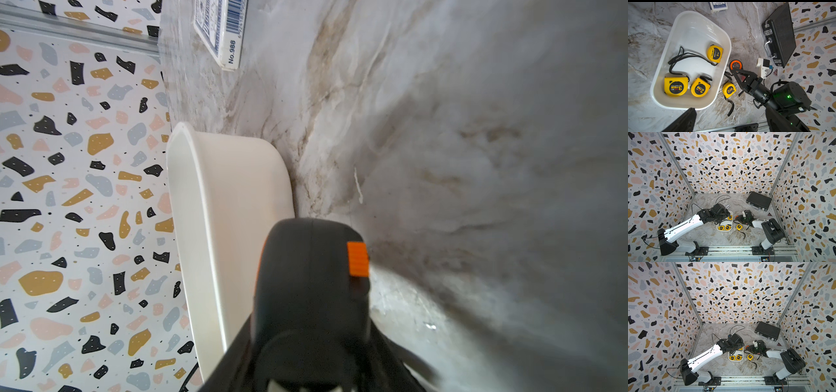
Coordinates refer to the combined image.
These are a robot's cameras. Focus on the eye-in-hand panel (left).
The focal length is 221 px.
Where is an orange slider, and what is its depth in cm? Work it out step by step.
Pixel: (357, 257)
Edges: (356, 242), (360, 276)
Apparent span = sqrt((360 - 356)**2 + (276 - 242)**2) = 34 px
True span ~ 1.1 cm
Depth = focal length * true span / apparent span = 221 * 1.1 / 34 = 7.2 cm
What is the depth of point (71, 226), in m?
0.528
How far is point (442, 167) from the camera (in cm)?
8.3
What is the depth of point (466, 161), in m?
0.077
